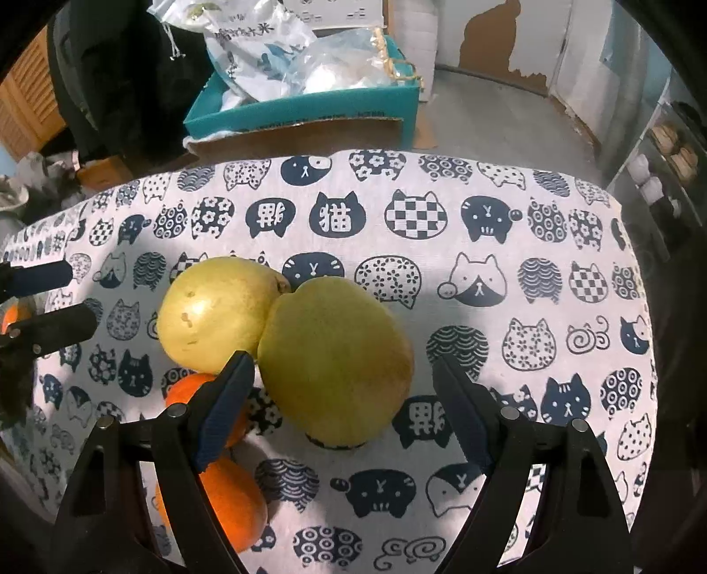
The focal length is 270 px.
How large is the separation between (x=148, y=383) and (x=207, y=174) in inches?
6.90

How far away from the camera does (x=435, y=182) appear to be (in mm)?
170

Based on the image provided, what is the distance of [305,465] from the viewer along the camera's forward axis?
13.4 centimetres

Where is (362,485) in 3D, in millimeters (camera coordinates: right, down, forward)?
(12, 114, 126)

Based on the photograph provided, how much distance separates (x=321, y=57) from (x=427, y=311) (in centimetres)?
38.4

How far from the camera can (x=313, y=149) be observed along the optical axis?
0.380 metres

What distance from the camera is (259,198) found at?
193mm

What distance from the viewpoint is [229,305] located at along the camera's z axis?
117 mm

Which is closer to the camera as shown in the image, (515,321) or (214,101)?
(515,321)

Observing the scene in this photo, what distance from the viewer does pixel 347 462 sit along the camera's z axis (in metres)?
0.133

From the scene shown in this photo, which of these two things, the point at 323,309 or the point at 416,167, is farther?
the point at 416,167

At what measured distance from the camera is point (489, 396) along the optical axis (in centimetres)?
7.9

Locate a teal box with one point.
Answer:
[305,111]

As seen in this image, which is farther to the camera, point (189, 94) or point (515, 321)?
point (189, 94)

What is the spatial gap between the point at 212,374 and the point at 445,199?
178mm

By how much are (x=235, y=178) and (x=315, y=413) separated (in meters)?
0.185

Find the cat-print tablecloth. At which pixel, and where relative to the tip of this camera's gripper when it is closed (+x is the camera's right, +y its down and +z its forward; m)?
[486, 247], offset (0.096, -0.062, 0.035)

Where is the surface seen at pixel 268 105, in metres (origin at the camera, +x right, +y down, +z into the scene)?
(-0.098, -0.242, 0.299)

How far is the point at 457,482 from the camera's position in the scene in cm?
11.8
